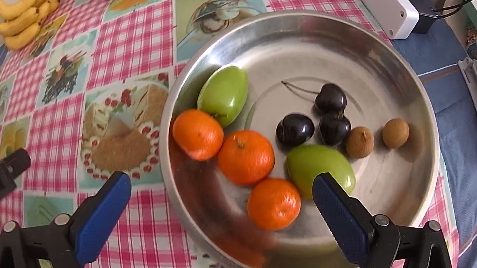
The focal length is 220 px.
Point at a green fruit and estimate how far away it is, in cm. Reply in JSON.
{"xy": [222, 96], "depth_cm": 16.8}
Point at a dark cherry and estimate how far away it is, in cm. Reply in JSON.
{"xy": [296, 128], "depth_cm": 15.4}
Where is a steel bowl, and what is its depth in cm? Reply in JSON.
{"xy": [305, 50], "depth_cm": 20.6}
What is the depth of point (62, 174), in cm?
19.8
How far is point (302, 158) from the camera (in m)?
0.142
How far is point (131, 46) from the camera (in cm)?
26.0
